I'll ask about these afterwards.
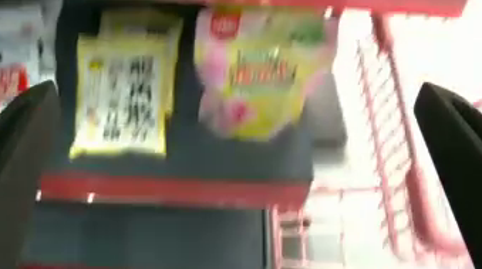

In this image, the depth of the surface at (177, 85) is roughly 27.5 inches.
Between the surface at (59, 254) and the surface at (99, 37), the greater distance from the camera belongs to the surface at (59, 254).
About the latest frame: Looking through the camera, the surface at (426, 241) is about 16.7 inches away.
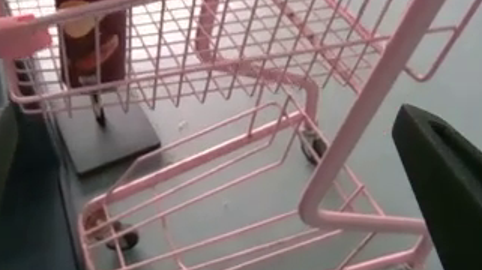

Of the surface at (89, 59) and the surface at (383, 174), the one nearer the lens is the surface at (89, 59).
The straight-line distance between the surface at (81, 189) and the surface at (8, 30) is 32.9 inches.
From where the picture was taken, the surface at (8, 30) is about 13.4 inches away.
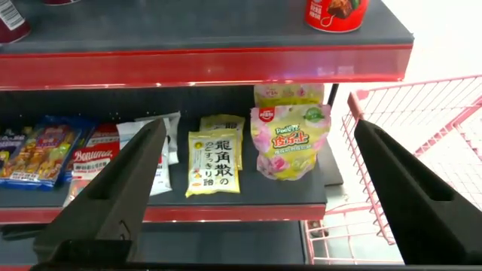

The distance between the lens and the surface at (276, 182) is 24.5 inches.
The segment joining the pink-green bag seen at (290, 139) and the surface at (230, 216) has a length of 9.3 inches.
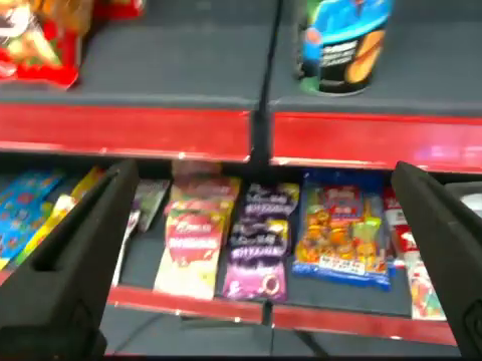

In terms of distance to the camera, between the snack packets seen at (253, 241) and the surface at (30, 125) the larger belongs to the snack packets seen at (253, 241).
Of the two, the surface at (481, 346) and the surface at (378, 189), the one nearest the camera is the surface at (481, 346).
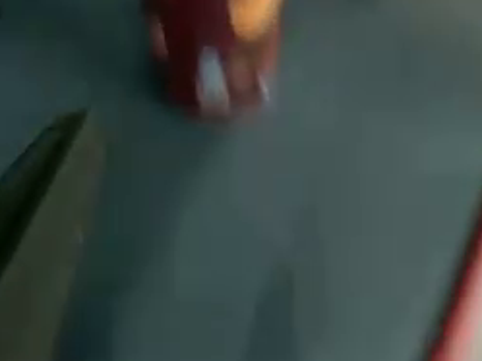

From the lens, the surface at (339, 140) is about 13.4 inches away.
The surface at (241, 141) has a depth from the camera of 13.4 inches.
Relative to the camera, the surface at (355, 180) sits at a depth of 12.9 inches.
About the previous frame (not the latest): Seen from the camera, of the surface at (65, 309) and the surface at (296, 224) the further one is the surface at (296, 224).
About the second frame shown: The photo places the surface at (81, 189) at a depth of 44.2 inches.
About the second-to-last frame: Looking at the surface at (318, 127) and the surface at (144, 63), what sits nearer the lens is the surface at (318, 127).
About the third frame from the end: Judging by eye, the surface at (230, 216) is 23.5 inches from the camera.
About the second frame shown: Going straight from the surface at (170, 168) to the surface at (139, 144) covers 7.4 inches.
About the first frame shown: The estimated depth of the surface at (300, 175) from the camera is 26.3 inches.
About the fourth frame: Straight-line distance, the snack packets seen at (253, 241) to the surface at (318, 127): 16.2 inches.
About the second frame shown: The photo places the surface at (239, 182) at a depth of 46.3 inches.
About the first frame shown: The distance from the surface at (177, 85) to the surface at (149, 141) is 4.2 inches.
